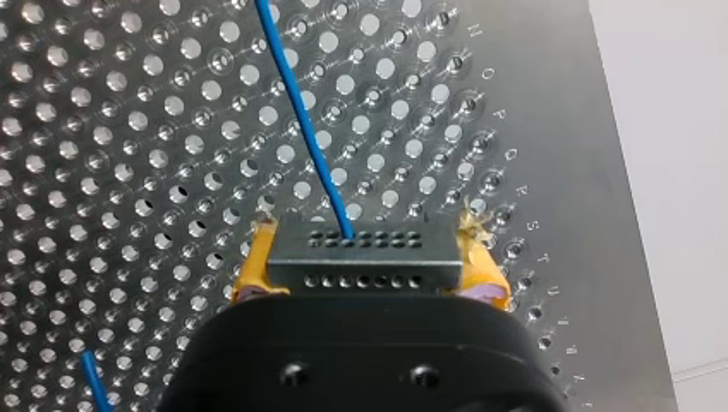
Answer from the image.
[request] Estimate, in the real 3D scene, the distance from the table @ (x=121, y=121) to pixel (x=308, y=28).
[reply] Around 10.2 cm, point to point.
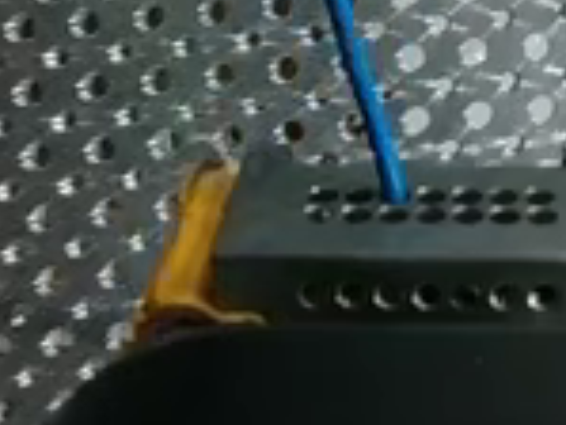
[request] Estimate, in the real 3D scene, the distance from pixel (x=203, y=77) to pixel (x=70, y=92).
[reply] Around 4.2 cm, point to point.
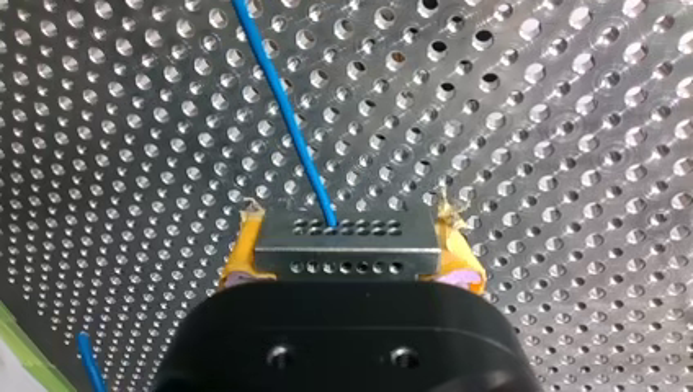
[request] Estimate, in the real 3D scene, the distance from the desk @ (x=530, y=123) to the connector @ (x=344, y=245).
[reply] Around 16.0 cm, point to point.
